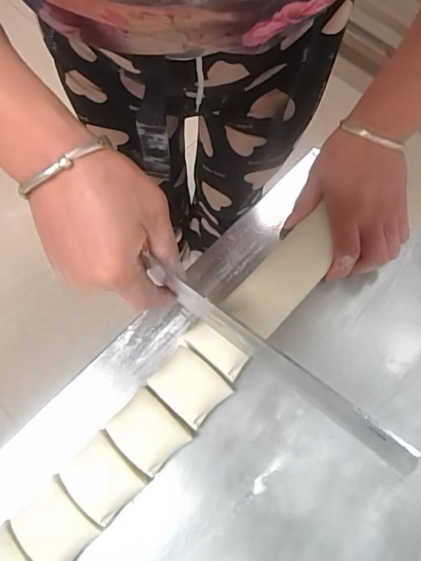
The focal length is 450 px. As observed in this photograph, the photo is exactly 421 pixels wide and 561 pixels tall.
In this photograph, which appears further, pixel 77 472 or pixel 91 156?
pixel 77 472

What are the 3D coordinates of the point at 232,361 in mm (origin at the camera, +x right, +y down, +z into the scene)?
(17, 64, 373)

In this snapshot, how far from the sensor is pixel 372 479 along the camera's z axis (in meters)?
0.380

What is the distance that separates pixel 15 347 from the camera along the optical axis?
1.113 metres

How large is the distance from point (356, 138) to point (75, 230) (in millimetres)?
259

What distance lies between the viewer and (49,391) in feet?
3.547

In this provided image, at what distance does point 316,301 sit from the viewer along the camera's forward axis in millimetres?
428

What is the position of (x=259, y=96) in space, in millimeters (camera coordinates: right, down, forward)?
(57, -212, 504)

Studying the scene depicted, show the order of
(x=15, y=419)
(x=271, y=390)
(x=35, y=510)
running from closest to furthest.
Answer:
(x=35, y=510) → (x=271, y=390) → (x=15, y=419)

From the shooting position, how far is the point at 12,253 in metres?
1.173

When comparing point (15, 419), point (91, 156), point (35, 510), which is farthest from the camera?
point (15, 419)

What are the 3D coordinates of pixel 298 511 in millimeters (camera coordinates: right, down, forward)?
(68, 179, 373)

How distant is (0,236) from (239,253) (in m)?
0.961

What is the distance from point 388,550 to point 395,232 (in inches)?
9.75

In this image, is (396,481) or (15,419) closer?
(396,481)

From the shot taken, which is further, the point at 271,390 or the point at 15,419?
the point at 15,419

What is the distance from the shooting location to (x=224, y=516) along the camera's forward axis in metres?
0.368

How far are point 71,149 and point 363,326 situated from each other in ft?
0.982

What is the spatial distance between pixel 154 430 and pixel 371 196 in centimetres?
26.0

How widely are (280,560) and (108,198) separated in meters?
0.302

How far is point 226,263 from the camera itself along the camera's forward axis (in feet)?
1.395

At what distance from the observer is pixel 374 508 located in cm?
37.5

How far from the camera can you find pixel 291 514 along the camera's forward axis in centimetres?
37.2
